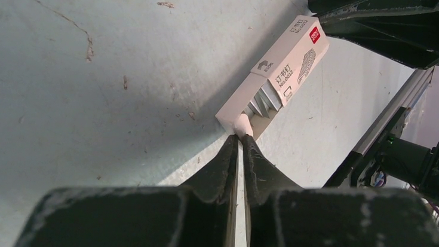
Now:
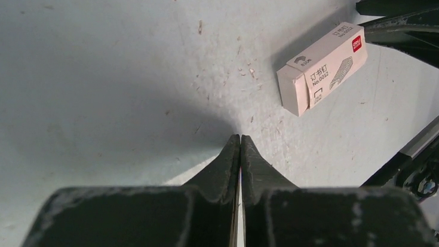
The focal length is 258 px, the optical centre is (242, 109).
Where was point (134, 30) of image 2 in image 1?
[44, 101]
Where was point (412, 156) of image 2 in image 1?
[362, 153]
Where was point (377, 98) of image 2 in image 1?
[324, 110]
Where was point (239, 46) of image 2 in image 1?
[174, 92]
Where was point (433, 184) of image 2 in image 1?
[382, 176]
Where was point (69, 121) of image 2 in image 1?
out of view
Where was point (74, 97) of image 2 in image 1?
out of view
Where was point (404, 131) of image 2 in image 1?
[352, 133]
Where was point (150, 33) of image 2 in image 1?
[66, 99]
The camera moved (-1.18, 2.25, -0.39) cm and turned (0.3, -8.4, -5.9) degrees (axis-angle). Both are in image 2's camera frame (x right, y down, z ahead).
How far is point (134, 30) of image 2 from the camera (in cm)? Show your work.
Match in image 1: (44, 101)
Lens distortion: small
Without the rotation = (44, 101) rotated by (-0.3, 8.4, 5.9) degrees = (100, 86)
Disparity in y = 86 - 30 = 56 px
Pixels from centre = 86 - 109 = -23 px
Depth = (focal length * move down - pixels from centre * move ahead) / disparity = (258 * 2.25 - (-23) * (-0.39)) / 56 = (580.5 - 8.97) / 56 = 571.53 / 56 = 10.2 cm
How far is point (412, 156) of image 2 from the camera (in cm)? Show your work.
Match in image 1: (362, 153)
Lens distortion: small
Without the rotation = (362, 153) rotated by (-0.3, 8.4, 5.9) degrees = (406, 173)
Disparity in y = 173 - 156 = 17 px
Pixels from centre = 173 - 109 = 64 px
Depth = (focal length * move down - pixels from centre * move ahead) / disparity = (258 * 2.25 - 64 * (-0.39)) / 17 = (580.5 - (-24.96)) / 17 = 605.46 / 17 = 35.6 cm
